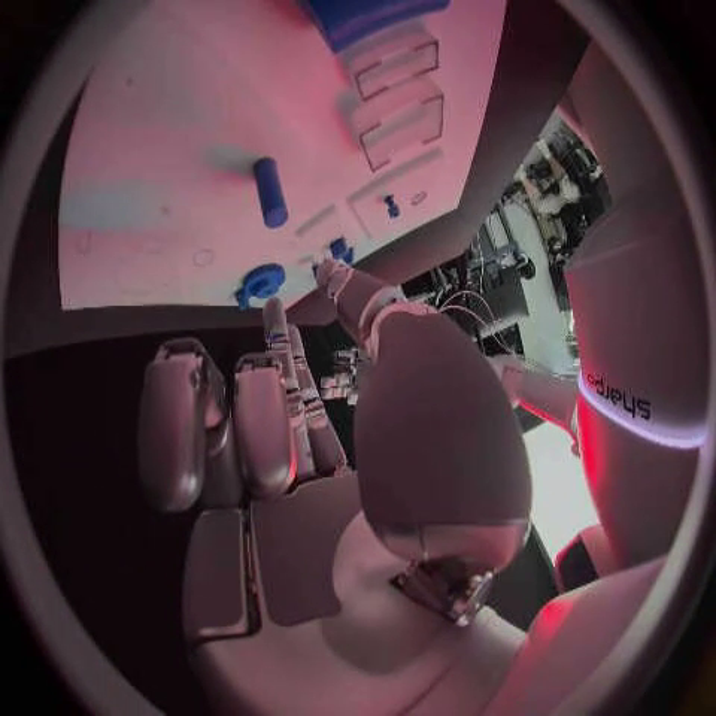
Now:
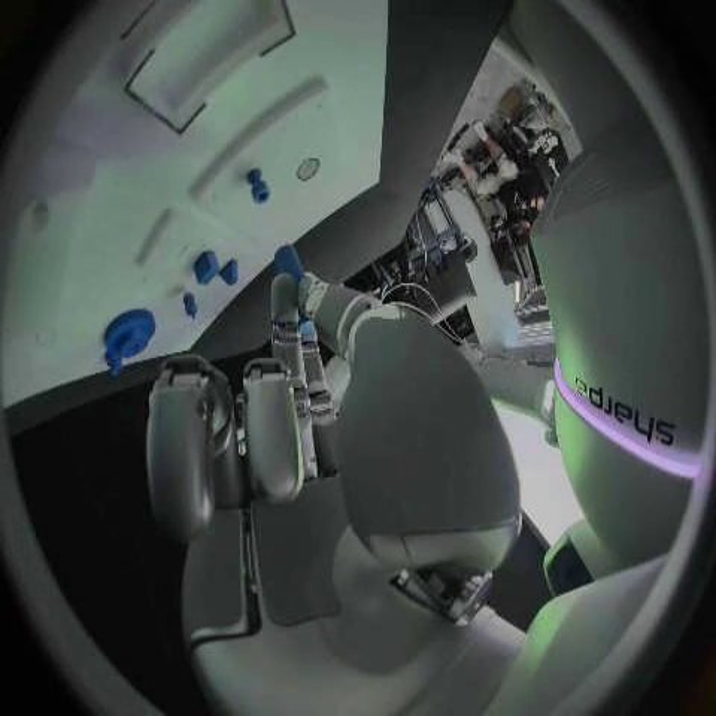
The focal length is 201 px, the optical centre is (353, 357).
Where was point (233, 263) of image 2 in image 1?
[351, 249]
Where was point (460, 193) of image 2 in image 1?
[521, 208]
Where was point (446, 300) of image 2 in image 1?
[500, 314]
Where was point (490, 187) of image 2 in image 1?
[551, 207]
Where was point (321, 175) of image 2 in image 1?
[424, 202]
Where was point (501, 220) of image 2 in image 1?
[561, 242]
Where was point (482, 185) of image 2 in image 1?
[543, 204]
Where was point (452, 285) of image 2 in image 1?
[506, 301]
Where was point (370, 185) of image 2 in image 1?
[450, 210]
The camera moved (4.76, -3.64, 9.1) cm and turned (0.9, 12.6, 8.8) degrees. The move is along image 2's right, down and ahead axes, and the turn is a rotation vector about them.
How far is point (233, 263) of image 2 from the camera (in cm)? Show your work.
Match in image 1: (351, 249)
Lens distortion: too large to triangulate
Estimated depth ≈ 18.4 cm
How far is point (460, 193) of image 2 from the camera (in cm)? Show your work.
Match in image 1: (521, 208)
Lens distortion: too large to triangulate
Estimated depth ≈ 220.4 cm
